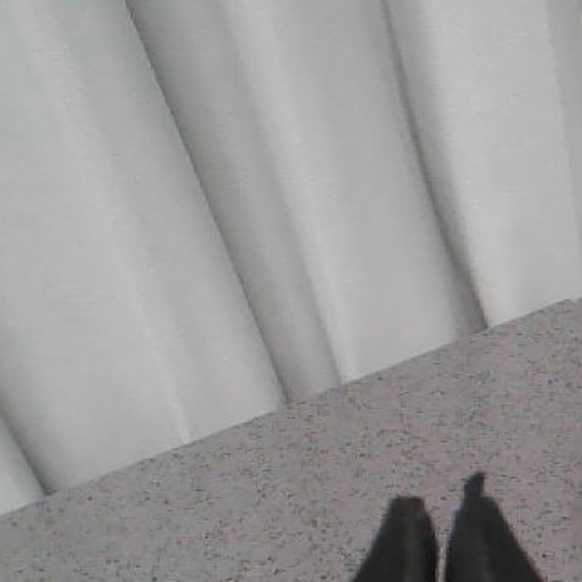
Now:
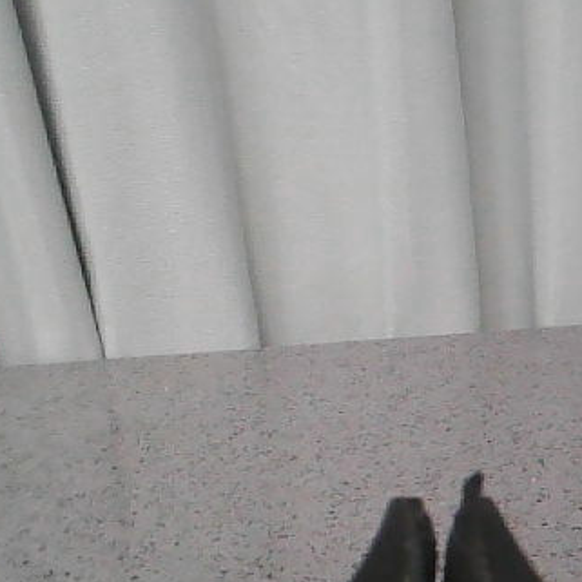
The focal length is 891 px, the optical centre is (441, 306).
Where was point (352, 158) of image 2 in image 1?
[88, 273]
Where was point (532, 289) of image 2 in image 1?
[327, 346]
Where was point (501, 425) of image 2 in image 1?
[331, 545]
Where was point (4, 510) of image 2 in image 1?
out of view
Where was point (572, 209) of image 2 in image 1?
[348, 265]
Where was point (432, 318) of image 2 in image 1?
[229, 410]
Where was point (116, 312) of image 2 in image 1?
out of view
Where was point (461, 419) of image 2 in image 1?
[288, 550]
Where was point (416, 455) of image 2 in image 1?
out of view
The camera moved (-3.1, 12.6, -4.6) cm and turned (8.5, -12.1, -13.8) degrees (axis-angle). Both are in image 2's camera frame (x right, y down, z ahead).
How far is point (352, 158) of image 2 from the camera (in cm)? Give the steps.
Match in image 1: (88, 273)
Lens distortion: small
Corrected for the turn = (88, 273) rotated by (-8.5, 12.1, 13.8) degrees = (292, 346)
Disparity in y = 346 - 158 = 188 px
Pixels from centre = 346 - 306 = 40 px
Depth = (focal length * move down - pixels from centre * move ahead) / disparity = (891 * 12.6 - 40 * (-4.6)) / 188 = (11226.6 - (-184)) / 188 = 11410.6 / 188 = 60.7 cm
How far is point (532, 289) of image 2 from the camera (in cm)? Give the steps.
Match in image 1: (327, 346)
Lens distortion: small
Corrected for the turn = (327, 346) rotated by (-8.5, 12.1, 13.8) degrees = (492, 473)
Disparity in y = 473 - 289 = 184 px
Pixels from centre = 473 - 306 = 167 px
Depth = (focal length * move down - pixels from centre * move ahead) / disparity = (891 * 12.6 - 167 * (-4.6)) / 184 = (11226.6 - (-768.2)) / 184 = 11994.8 / 184 = 65.2 cm
